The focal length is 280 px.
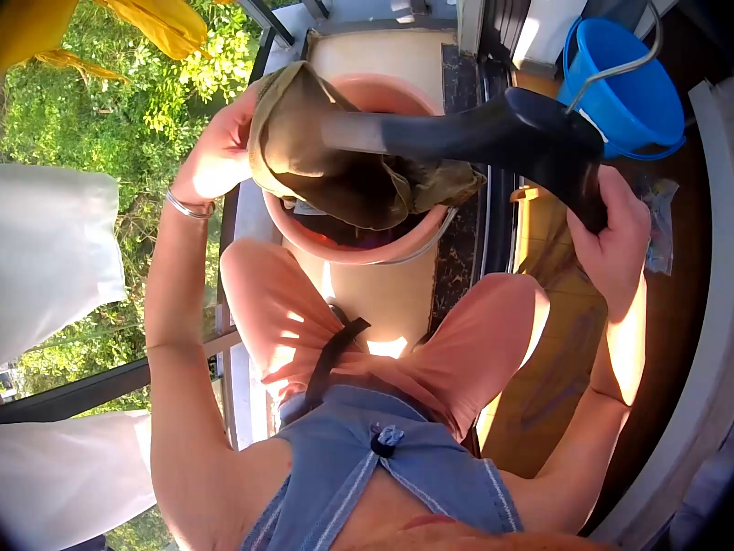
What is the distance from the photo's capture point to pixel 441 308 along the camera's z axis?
697 millimetres

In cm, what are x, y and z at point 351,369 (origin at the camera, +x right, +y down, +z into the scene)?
(-2.5, 15.4, 44.8)

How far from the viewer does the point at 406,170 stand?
1.275 ft

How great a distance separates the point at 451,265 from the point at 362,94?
1.477 ft

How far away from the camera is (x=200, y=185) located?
18.8 cm

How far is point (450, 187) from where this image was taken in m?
0.366

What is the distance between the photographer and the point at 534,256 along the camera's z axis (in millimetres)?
633

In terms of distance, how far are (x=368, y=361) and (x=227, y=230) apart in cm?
44.2

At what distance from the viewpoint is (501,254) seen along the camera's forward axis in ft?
2.070

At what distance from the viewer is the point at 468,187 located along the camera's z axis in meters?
0.363

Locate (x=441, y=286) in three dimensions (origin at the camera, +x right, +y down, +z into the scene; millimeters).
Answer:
(187, 28, 693)

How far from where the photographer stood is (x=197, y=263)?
239 millimetres

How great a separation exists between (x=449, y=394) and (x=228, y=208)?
605mm

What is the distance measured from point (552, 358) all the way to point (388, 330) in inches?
19.30

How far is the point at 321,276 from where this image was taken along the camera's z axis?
769 millimetres

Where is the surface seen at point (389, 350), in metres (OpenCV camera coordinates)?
(0.062, 0.199, 0.736)
